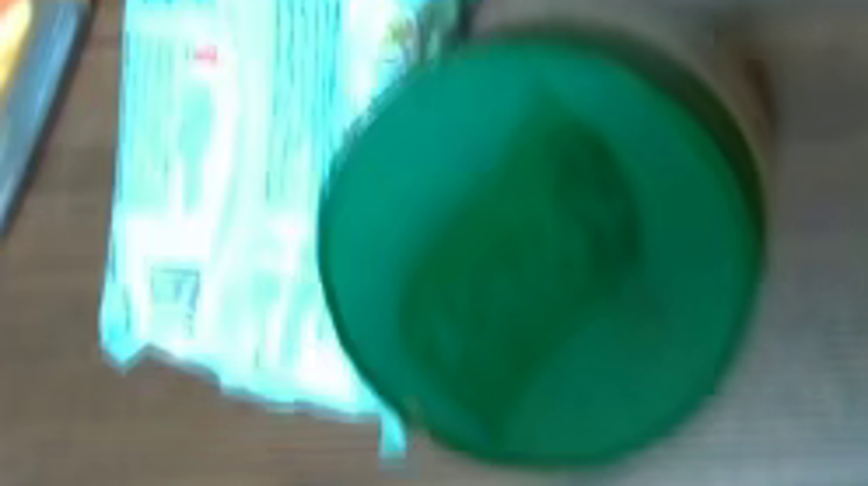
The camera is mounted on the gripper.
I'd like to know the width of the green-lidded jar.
7 centimetres
